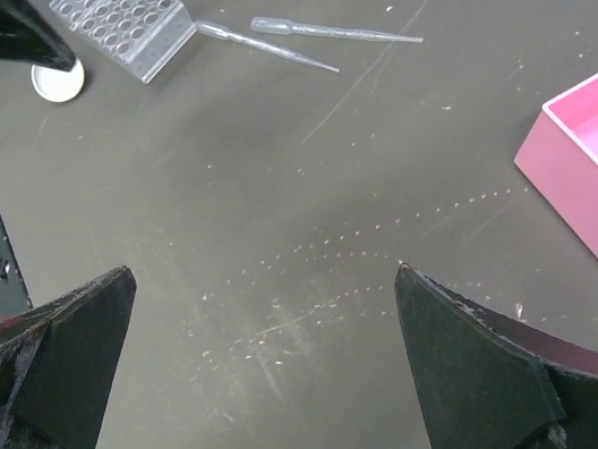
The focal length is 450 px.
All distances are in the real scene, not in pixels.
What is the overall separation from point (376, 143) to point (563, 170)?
0.130m

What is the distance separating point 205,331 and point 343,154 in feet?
0.571

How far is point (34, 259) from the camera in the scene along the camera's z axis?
37.9cm

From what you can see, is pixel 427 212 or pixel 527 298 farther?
pixel 427 212

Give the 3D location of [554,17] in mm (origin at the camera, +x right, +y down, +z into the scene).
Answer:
(204, -165, 361)

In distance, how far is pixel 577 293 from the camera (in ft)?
0.968

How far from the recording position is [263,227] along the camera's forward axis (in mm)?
349

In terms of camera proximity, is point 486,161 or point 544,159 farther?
point 486,161

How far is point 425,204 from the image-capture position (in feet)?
1.089

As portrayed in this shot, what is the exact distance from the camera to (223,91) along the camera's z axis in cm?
39.8

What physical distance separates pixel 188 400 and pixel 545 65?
0.370m

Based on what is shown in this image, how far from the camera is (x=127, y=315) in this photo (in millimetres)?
141

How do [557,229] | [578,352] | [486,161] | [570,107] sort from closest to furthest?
[578,352], [570,107], [557,229], [486,161]

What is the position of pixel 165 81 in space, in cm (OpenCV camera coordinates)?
(-12.7, -13.7, 41.4)

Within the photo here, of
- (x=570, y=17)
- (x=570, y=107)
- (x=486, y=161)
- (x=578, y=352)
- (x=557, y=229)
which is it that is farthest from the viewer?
(x=570, y=17)

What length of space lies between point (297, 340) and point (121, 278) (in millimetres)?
200

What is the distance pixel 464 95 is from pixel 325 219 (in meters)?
0.147

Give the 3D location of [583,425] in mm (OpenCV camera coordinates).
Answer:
(40, 28, 65)

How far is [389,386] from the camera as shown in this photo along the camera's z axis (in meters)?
0.297

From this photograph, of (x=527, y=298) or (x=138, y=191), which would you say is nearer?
(x=527, y=298)

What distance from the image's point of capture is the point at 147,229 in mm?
367

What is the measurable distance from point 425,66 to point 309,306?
0.217 metres

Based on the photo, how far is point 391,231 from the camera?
33.0 centimetres
